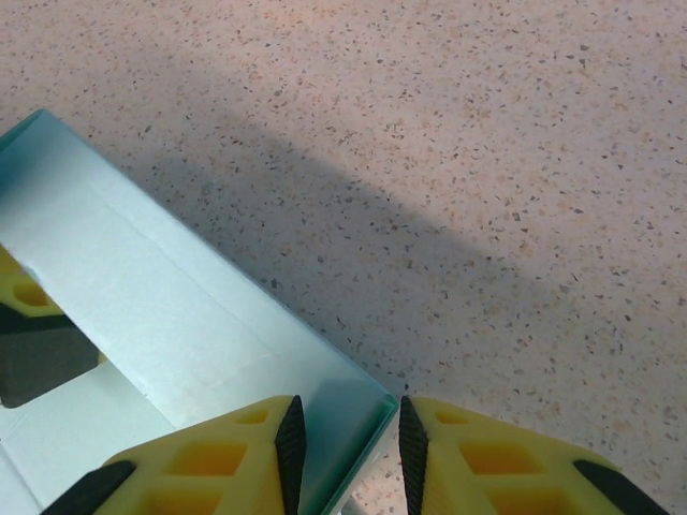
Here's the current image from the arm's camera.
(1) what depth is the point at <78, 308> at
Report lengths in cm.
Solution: I'd say 10.9 cm.
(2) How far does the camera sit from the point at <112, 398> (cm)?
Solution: 20.1 cm.
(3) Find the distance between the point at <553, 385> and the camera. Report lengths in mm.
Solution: Depth: 178 mm.
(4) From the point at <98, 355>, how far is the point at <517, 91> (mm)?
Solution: Approximately 240 mm.
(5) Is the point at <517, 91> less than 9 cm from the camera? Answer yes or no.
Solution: No
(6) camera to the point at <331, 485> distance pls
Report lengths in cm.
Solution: Approximately 8.9 cm.
